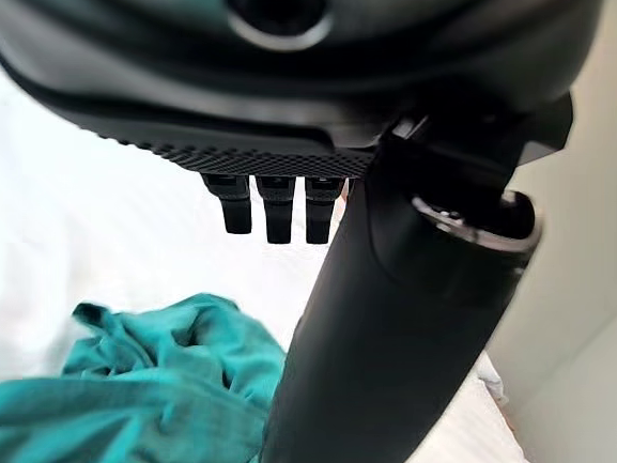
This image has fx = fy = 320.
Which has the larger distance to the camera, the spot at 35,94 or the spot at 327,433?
the spot at 327,433
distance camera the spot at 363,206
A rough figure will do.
roughly 7 centimetres
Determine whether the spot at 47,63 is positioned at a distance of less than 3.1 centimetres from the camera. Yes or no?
no
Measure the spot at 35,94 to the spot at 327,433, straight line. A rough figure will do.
roughly 10 centimetres
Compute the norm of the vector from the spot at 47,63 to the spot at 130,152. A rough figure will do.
roughly 48 centimetres
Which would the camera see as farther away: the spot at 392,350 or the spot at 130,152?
the spot at 130,152
